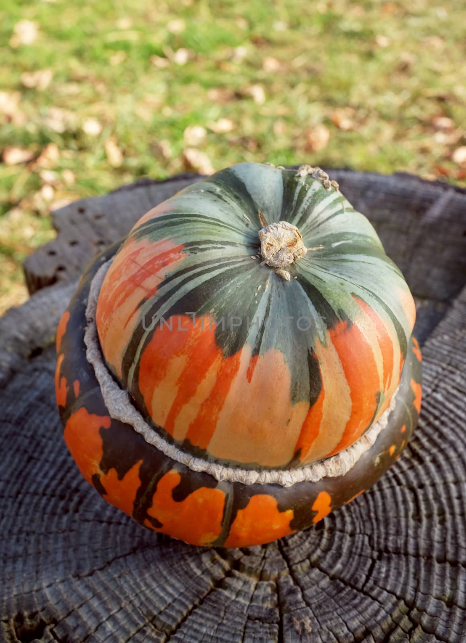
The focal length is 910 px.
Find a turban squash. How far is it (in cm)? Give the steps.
Location: (240, 361)
Endpoints: (135, 517), (345, 201)
Span in the image = sqrt((345 - 135)^2 + (517 - 201)^2) = 379 px
Actual span ≈ 22.5 cm
Depth = focal length * actual span / span in the image = 910 * 22.5 / 379 = 54.0 cm
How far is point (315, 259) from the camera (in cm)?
54.2
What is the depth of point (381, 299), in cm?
53.5
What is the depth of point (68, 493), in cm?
64.1
